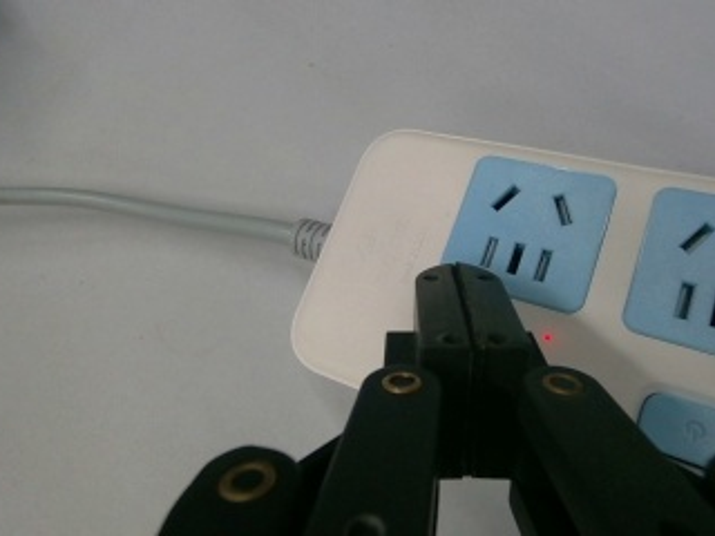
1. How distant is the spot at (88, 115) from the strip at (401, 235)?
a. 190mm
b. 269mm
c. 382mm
a. 190mm
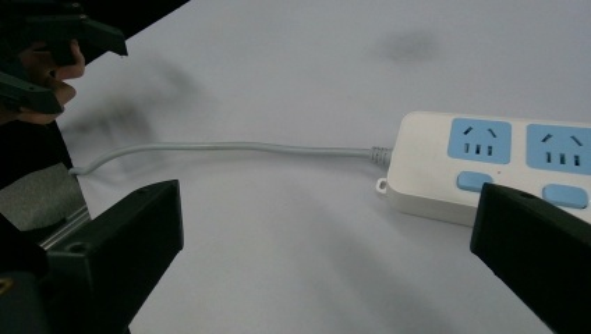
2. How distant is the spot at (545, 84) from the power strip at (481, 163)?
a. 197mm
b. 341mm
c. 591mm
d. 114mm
d. 114mm
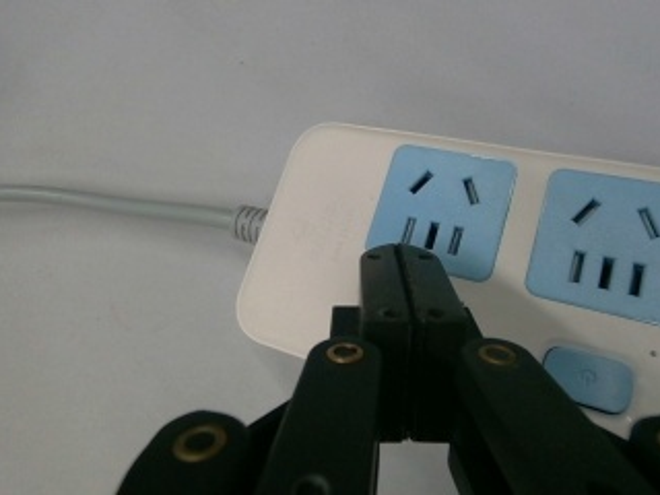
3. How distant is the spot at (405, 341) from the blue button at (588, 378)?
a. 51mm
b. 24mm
a. 51mm
